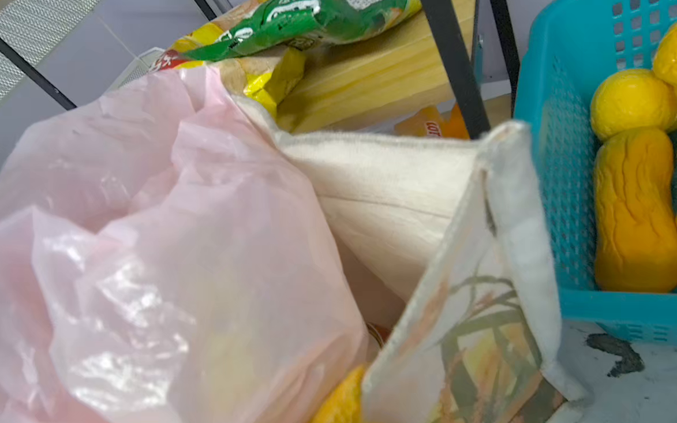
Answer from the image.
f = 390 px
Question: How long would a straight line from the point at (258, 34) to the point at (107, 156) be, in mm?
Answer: 145 millimeters

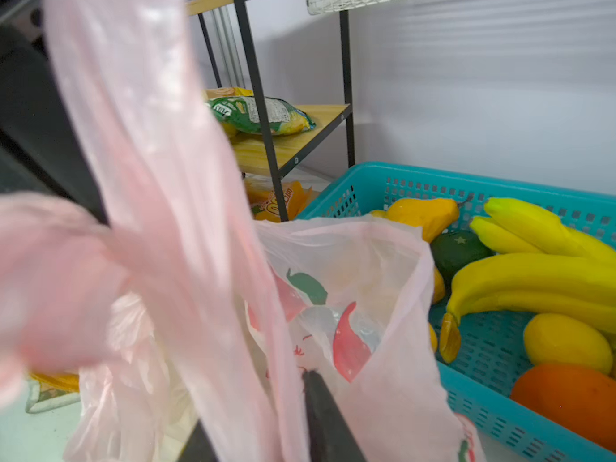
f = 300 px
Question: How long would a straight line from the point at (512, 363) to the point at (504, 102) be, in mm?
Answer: 279 millimeters

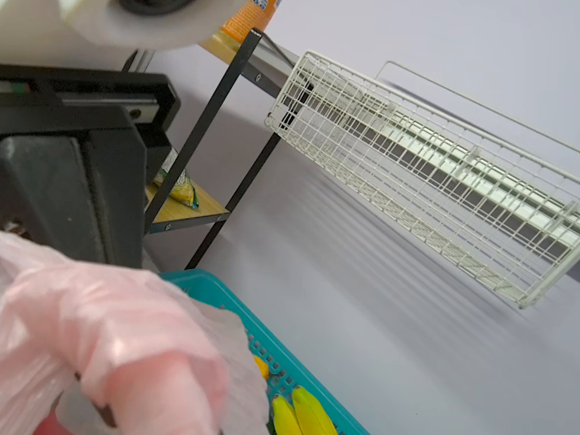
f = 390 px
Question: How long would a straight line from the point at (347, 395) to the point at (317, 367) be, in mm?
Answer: 45 millimeters

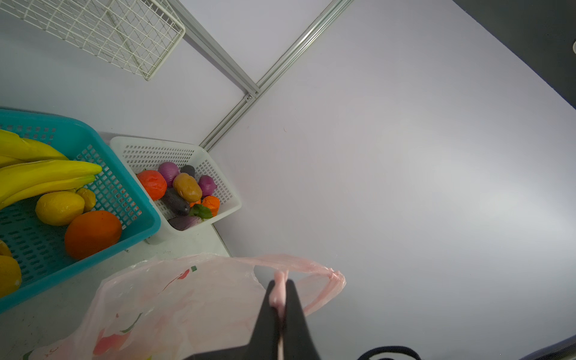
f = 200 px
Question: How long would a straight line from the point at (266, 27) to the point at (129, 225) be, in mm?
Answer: 549 millimeters

